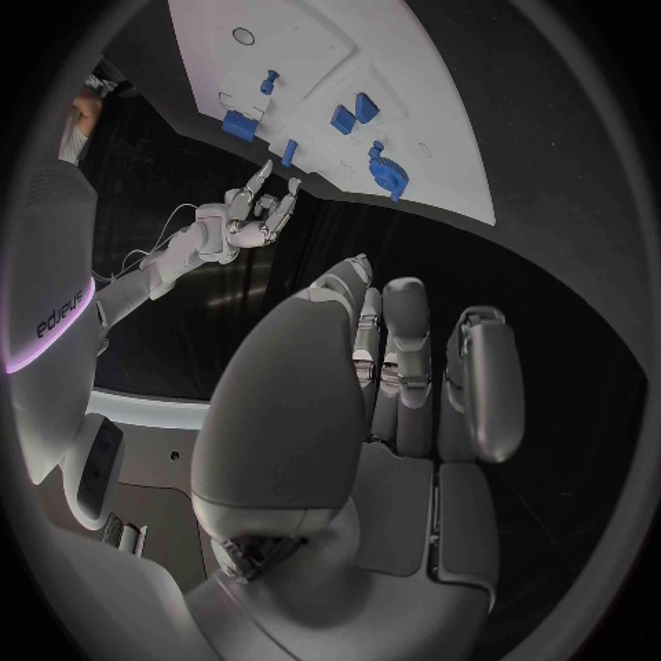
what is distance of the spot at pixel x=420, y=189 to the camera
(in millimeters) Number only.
233
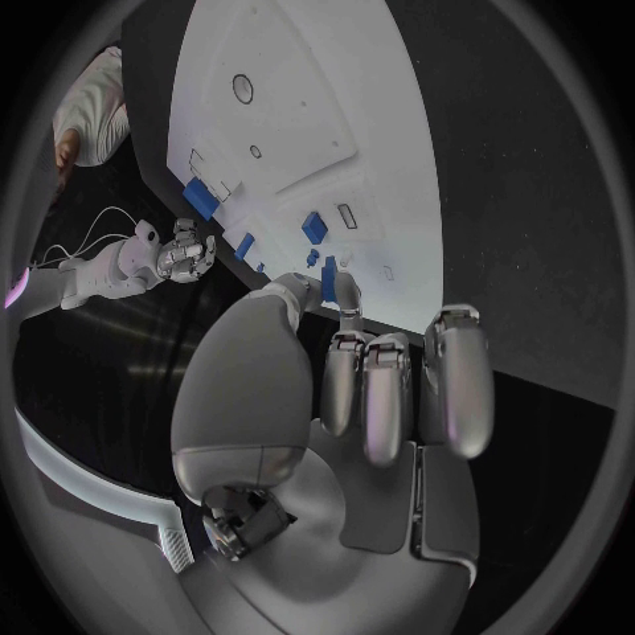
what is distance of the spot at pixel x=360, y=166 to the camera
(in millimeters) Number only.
113
